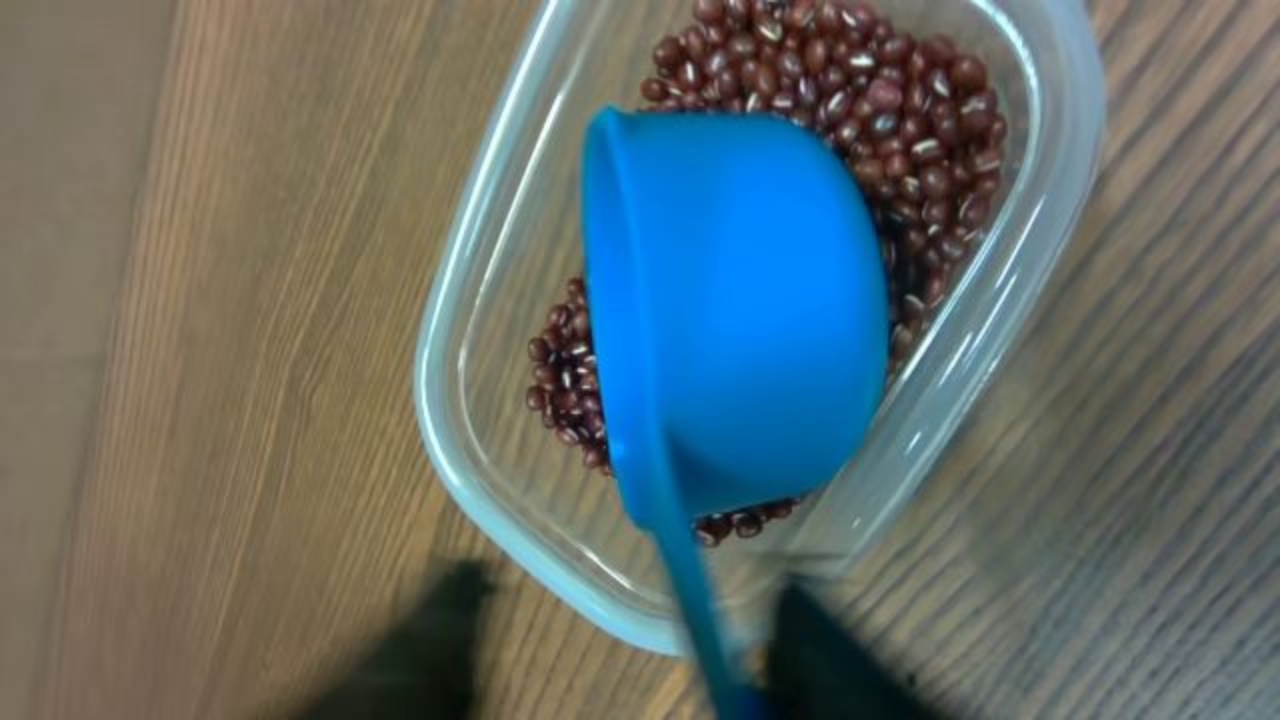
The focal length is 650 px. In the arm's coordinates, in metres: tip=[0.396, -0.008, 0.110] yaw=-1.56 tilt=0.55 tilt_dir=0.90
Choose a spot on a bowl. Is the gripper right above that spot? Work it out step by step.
Bowl: at (545, 507)
Going straight down, the gripper lands at: (716, 517)
Offset right in the image ≈ -0.096 m
Offset up in the image ≈ -0.037 m
Image right, in the arm's axes = (cos(yaw), sin(yaw)) = (cos(-1.56), sin(-1.56)) = (0.011, -1.000)
Image up, in the arm's axes = (-sin(yaw), cos(yaw)) = (1.000, 0.011)
Move = offset right × image right + offset up × image up = -0.096 × (0.011, -1.000) + (-0.037) × (1.000, 0.011) = (-0.038, 0.096) m
New position = tip + move = (0.396, -0.008) + (-0.038, 0.096) = (0.358, 0.088) m
Length of the move = √((-0.038)² + 0.096²) = 0.103 m
Lined up (within 0.02 m)? 0.103 ≥ 0.02, so no
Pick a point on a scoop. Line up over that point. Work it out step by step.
Scoop: at (735, 267)
Going straight down, the gripper lands at: (716, 517)
Offset right in the image ≈ 0.006 m
Offset up in the image ≈ 0.049 m
Image right, in the arm's axes = (cos(yaw), sin(yaw)) = (cos(-1.56), sin(-1.56)) = (0.011, -1.000)
Image up, in the arm's axes = (-sin(yaw), cos(yaw)) = (1.000, 0.011)
Move = offset right × image right + offset up × image up = 0.006 × (0.011, -1.000) + 0.049 × (1.000, 0.011) = (0.049, -0.005) m
New position = tip + move = (0.396, -0.008) + (0.049, -0.005) = (0.445, -0.013) m
Length of the move = √(0.049² + (-0.005)²) = 0.049 m
Lined up to begin with (within 0.02 m)? 0.049 ≥ 0.02, so no
